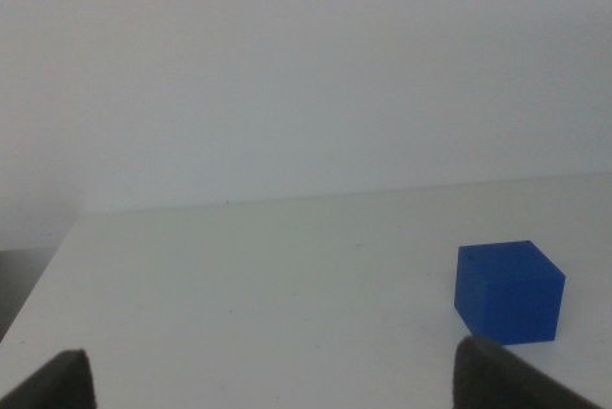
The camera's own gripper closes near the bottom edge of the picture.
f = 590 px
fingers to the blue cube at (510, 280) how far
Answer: approx 29.5 centimeters
